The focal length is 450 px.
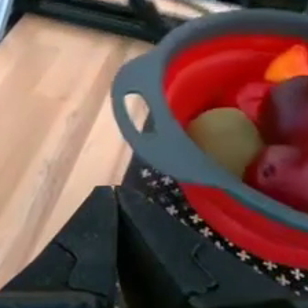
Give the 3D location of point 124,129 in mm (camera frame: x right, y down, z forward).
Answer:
(-16, -12, 230)

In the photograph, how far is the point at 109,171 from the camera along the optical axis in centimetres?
49.5

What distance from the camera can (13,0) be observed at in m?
0.62

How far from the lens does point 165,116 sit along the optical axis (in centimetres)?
24.0

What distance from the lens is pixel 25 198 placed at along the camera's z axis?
1.461 ft

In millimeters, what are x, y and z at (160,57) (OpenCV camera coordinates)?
(3, -60, 278)

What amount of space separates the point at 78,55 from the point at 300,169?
469 millimetres

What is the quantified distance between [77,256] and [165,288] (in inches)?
0.54

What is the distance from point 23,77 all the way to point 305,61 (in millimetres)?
371

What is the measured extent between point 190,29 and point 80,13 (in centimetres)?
43.0

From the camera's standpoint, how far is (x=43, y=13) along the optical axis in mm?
687

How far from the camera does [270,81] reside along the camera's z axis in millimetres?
339

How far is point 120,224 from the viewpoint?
86 millimetres

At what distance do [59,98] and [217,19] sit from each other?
0.29 meters

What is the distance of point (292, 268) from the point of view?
0.29m

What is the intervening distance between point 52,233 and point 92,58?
11.94 inches

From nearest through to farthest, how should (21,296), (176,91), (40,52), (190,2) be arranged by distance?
(21,296), (176,91), (40,52), (190,2)

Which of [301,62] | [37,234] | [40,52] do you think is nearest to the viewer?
[301,62]

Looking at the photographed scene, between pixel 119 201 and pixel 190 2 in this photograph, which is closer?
pixel 119 201

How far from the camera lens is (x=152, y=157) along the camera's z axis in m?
0.22

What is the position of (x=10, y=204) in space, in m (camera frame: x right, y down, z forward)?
(-0.146, 0.051, 0.436)

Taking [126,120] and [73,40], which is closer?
[126,120]

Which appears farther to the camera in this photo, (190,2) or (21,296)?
(190,2)
